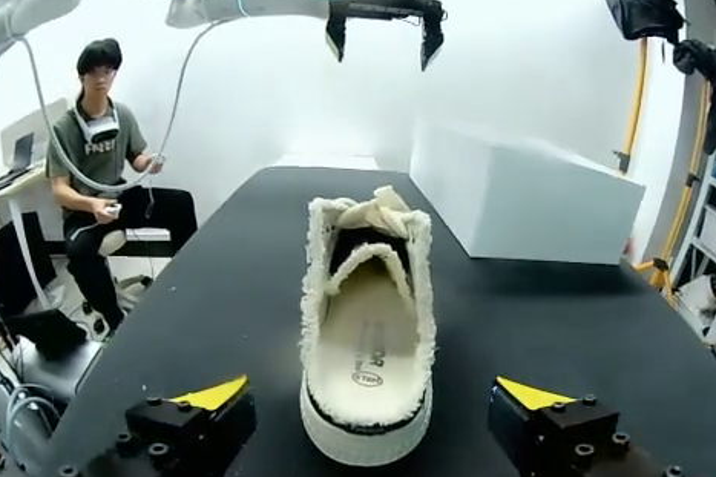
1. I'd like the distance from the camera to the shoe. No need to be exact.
Roughly 20 centimetres.
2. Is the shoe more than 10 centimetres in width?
No.
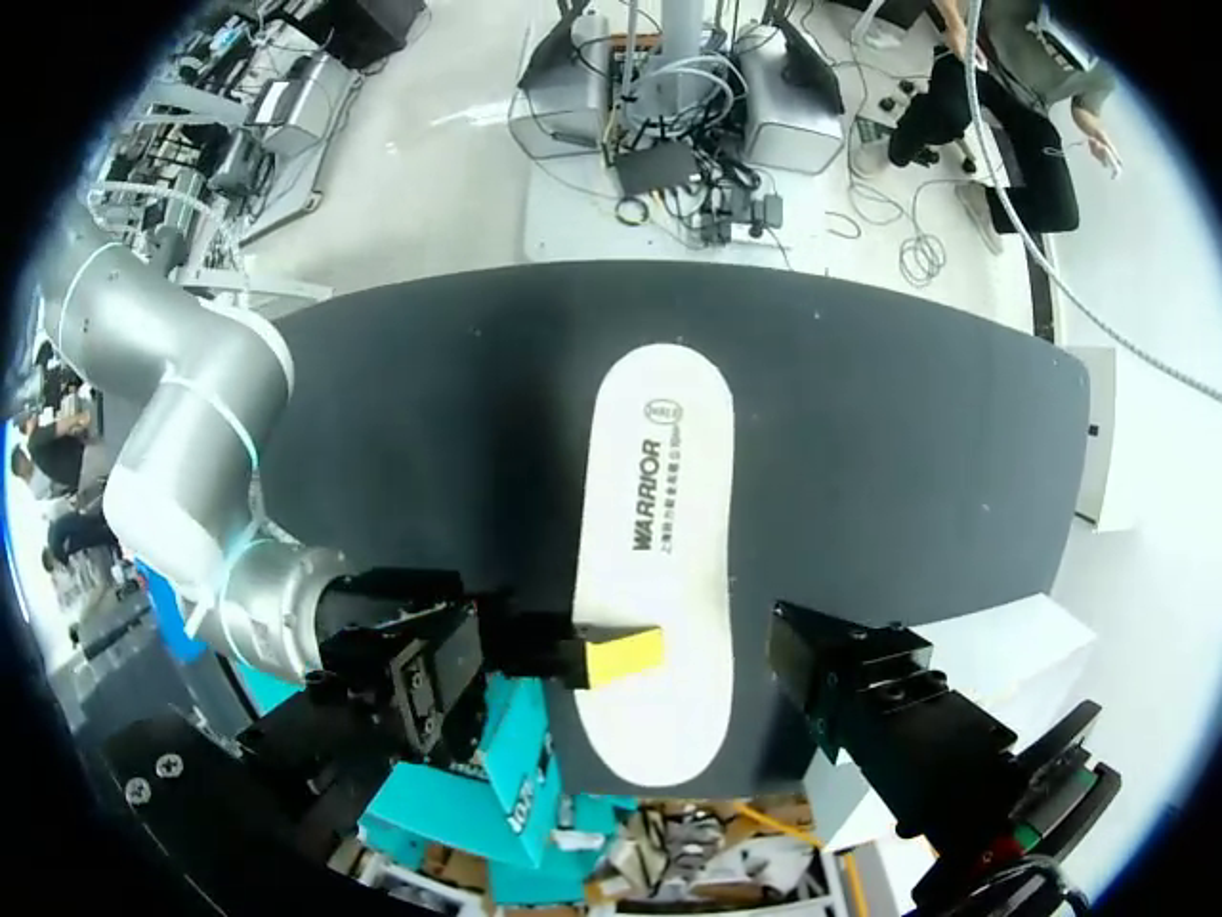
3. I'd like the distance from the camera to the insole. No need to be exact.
Roughly 18 centimetres.
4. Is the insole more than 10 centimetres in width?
No.
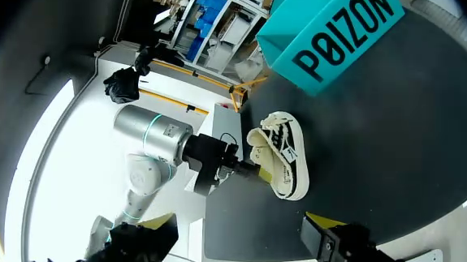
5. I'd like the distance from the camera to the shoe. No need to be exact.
Roughly 37 centimetres.
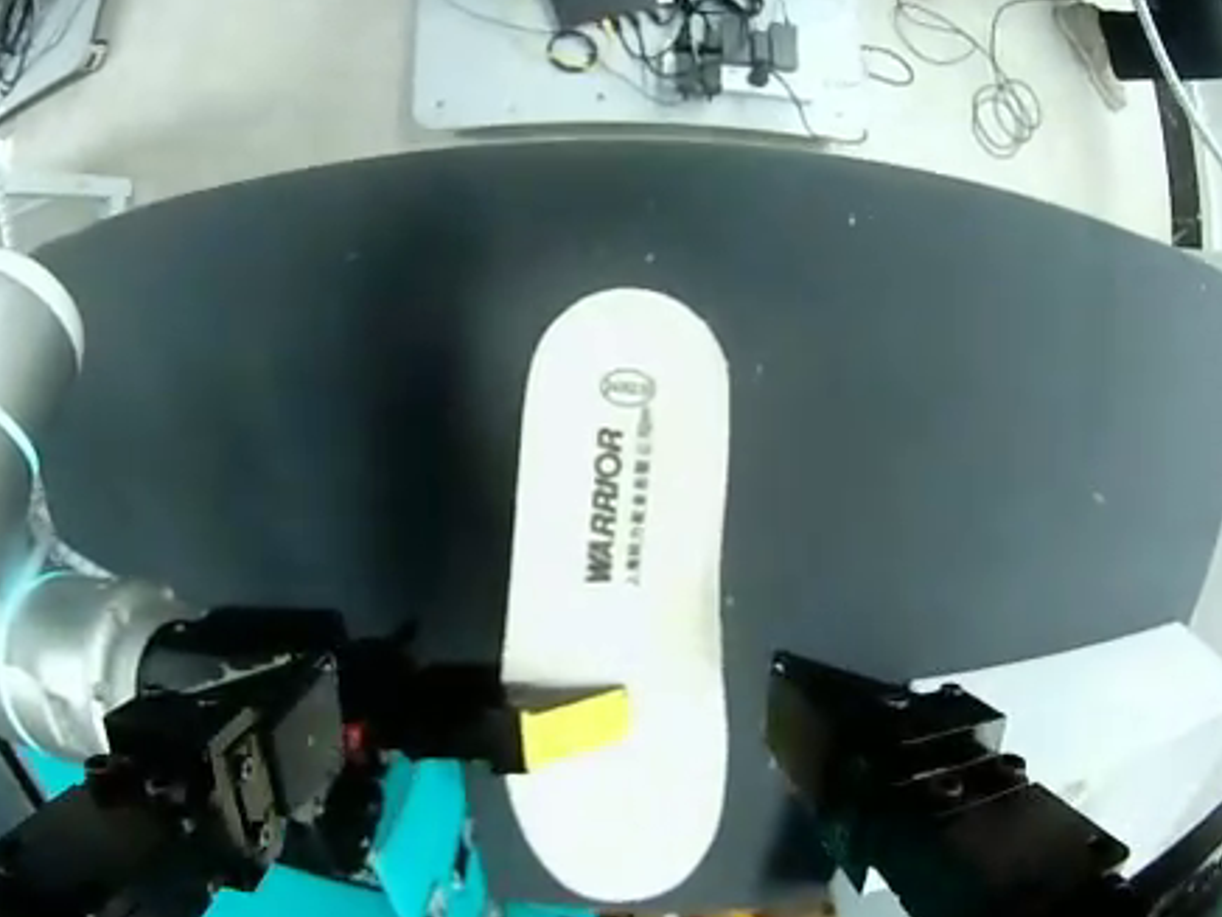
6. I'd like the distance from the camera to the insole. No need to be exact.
Roughly 19 centimetres.
